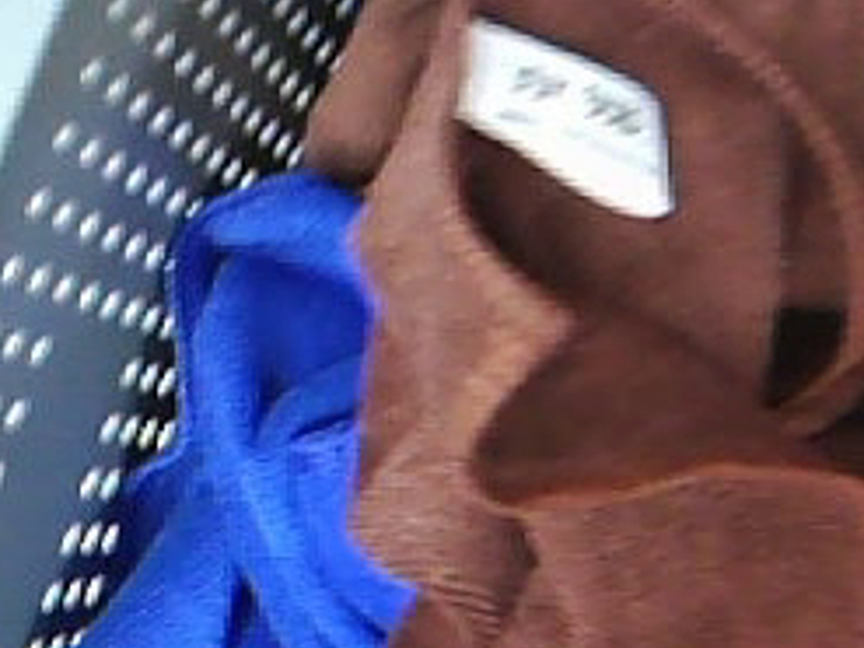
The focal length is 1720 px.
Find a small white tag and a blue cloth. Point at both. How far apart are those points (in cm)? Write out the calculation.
Small white tag: at (568, 113), depth ≈ 24.7 cm
Blue cloth: at (250, 604), depth ≈ 29.7 cm
Offset in the image plane ≈ 9.6 cm
Depth offset = 29.7 − 24.7 = 5.0 cm
Straight-line distance = √(offset in the image plane² + depth offset²) = √(9.6² + 5.0²) = 10.8 cm
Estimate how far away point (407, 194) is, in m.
0.23
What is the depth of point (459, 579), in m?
0.25
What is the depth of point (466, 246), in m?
0.21
